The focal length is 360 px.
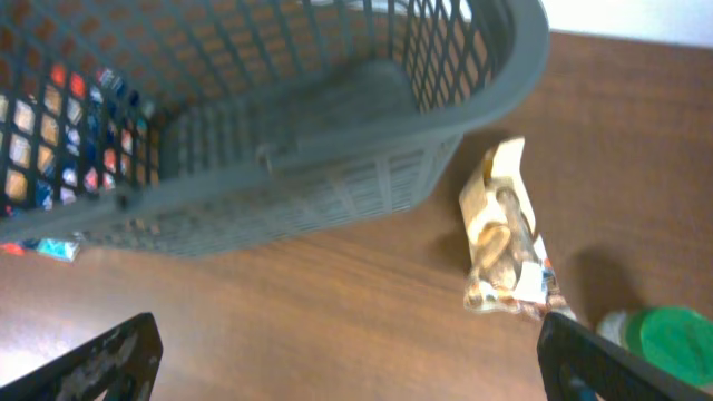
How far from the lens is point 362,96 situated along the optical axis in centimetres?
51.0

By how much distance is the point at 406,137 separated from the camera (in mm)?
190

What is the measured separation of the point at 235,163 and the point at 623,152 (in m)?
0.509

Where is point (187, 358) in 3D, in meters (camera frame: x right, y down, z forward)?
(-0.206, 0.198, 0.446)

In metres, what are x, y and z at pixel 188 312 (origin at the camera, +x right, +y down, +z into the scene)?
(-0.213, 0.146, 0.465)

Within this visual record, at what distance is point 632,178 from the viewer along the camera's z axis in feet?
1.456

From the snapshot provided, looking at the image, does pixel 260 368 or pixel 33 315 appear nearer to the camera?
pixel 260 368

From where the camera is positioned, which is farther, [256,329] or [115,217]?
[256,329]

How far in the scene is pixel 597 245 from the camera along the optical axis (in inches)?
16.66

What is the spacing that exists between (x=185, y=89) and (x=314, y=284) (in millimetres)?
328

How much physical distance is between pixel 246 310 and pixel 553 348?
427 mm

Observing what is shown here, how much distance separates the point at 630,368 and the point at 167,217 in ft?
0.900

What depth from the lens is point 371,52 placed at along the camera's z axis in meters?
0.508

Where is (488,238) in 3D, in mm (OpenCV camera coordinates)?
(154, 45, 410)

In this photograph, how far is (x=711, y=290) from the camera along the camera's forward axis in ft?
1.288

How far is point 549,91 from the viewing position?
1.634ft

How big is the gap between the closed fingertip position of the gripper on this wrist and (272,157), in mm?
127

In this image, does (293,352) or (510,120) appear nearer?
(293,352)

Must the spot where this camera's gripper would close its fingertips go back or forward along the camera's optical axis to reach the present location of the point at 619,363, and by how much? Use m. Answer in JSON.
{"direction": "back", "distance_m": 0.028}

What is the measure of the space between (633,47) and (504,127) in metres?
0.223

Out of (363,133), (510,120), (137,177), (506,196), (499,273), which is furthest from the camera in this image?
(510,120)

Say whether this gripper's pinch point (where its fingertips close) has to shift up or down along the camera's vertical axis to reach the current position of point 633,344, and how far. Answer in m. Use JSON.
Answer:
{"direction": "down", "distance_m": 0.097}

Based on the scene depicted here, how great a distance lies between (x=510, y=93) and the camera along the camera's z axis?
0.192m

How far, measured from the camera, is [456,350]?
0.407 m

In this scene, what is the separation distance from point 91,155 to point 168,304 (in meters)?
0.208

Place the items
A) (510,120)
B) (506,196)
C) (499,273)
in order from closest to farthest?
(499,273)
(506,196)
(510,120)

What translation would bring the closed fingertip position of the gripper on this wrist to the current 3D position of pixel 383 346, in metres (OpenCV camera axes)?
(0.036, 0.137, 0.325)
